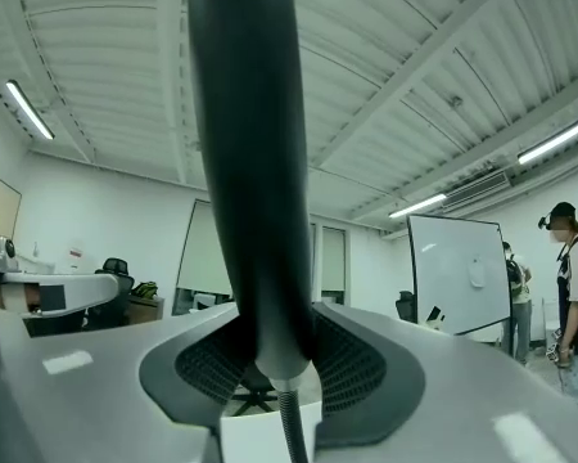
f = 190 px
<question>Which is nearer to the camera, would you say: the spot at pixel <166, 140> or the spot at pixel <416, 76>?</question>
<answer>That would be the spot at pixel <416, 76>.</answer>
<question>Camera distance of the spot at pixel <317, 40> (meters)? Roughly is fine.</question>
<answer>About 1.1 meters.</answer>
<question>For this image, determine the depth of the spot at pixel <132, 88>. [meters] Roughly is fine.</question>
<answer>I'd say 1.4 meters.</answer>
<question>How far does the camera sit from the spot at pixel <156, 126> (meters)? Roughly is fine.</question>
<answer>Depth: 2.0 meters.</answer>
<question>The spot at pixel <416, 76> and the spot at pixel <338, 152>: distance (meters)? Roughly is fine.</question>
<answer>approx 1.1 meters</answer>
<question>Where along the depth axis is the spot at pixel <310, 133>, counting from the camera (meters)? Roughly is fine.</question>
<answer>That's 2.1 meters.</answer>
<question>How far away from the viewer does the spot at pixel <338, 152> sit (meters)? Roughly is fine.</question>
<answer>Its depth is about 2.1 meters.</answer>
